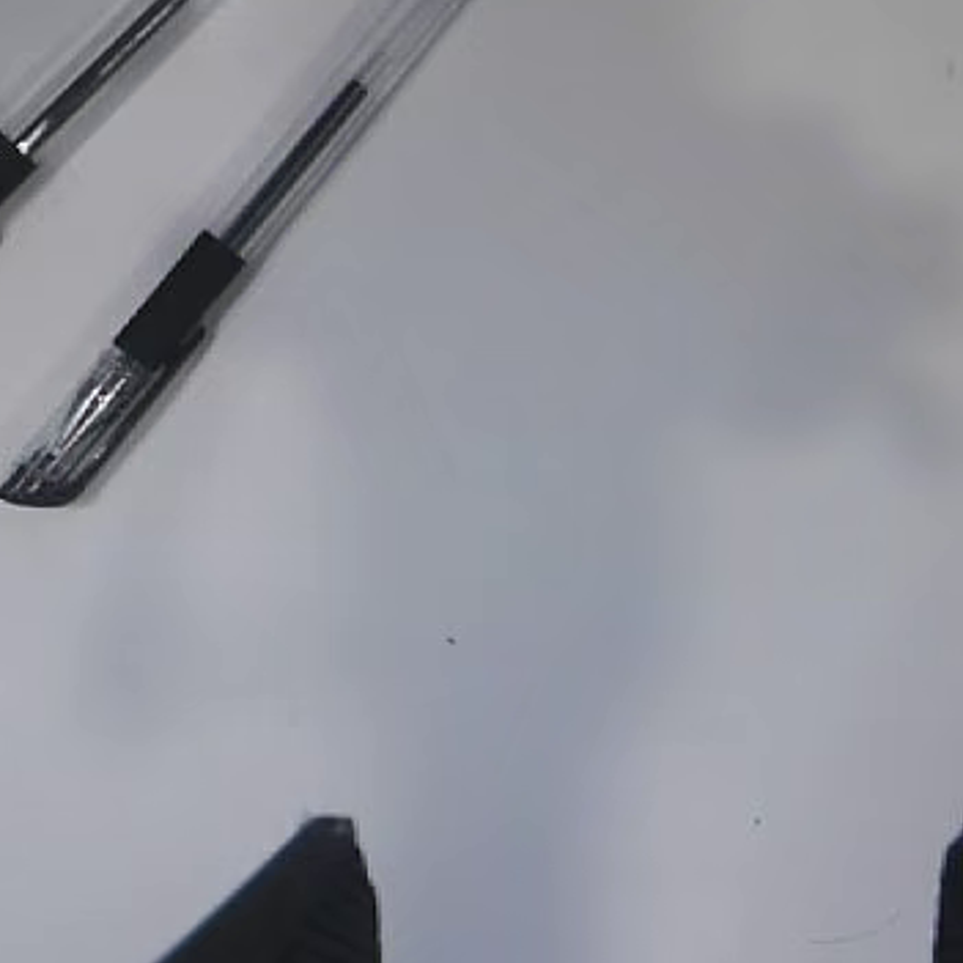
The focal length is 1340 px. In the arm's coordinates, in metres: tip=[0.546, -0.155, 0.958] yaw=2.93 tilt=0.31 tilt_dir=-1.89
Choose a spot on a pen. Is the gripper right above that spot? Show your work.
Pen: pixel (418, 4)
Going straight down, the gripper lands at: (606, 599)
Error right in the image ~ -0.038 m
Error up in the image ~ 0.125 m
Image right, in the arm's axes = (cos(yaw), sin(yaw)) = (cos(2.93), sin(2.93)) = (-0.978, 0.210)
Image up, in the arm's axes = (-sin(yaw), cos(yaw)) = (-0.210, -0.978)
Move = error right * image right + error up * image up = -0.038 * (-0.978, 0.210) + 0.125 * (-0.210, -0.978) = (0.011, -0.130) m
Target = tip + move = (0.546, -0.155) + (0.011, -0.130) = (0.557, -0.285) m
Distance to move = sqrt(0.011**2 + (-0.130)**2) = 0.130 m
Lined up (within 0.02 m)? 0.130 >= 0.02, so no
